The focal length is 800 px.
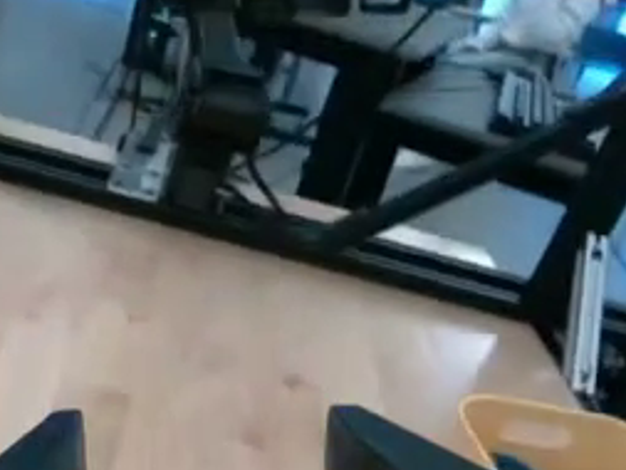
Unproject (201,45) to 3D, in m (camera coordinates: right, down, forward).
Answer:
(-0.105, -0.174, 0.750)

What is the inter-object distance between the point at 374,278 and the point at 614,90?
260 millimetres

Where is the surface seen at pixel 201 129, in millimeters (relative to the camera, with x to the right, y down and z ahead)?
(-106, -98, 753)

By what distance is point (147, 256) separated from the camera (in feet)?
2.32

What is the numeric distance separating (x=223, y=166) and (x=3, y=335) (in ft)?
1.04

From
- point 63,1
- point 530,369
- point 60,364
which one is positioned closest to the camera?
point 60,364

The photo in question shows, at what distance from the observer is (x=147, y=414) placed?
507 mm

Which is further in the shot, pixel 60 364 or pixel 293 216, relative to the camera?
pixel 293 216

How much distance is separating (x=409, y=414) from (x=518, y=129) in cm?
71.6

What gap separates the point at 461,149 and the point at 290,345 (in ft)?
2.23

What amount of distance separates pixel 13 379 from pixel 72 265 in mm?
175

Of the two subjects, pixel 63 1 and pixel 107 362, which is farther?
pixel 63 1

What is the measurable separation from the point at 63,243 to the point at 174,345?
0.16 metres

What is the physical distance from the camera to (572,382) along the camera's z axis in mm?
761

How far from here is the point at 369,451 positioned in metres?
0.09

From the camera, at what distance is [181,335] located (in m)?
0.61

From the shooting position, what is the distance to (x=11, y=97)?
3.16 m

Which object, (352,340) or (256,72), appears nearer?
(352,340)

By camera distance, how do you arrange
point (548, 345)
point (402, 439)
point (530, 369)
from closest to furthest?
point (402, 439)
point (530, 369)
point (548, 345)

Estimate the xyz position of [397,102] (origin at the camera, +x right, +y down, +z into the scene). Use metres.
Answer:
(0.117, -0.198, 1.287)

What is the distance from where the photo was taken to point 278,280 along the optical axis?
75.7cm

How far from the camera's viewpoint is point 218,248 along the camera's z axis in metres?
0.78

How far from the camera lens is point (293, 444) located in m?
0.54
